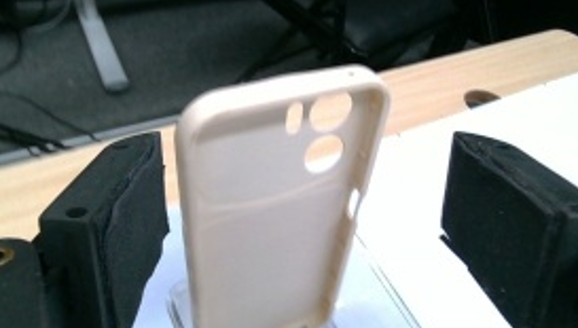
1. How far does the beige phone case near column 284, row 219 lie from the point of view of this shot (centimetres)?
~20.0 centimetres.
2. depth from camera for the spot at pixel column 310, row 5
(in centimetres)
~97.1 centimetres.
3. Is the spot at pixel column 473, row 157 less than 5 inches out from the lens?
Yes.
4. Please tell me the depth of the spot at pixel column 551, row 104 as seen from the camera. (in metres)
~0.469 metres.
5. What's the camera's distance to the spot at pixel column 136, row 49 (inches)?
~57.7 inches.
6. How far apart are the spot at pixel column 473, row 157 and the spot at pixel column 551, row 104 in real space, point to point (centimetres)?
~44.3 centimetres.
